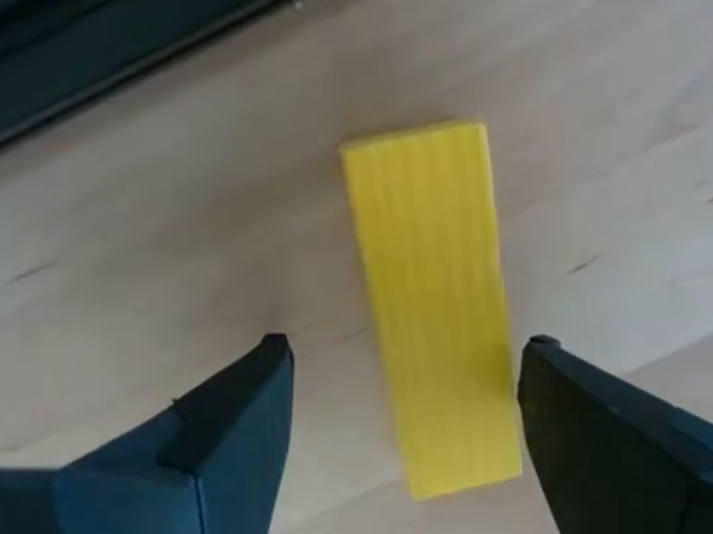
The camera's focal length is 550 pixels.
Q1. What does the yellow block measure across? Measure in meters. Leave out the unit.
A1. 0.024

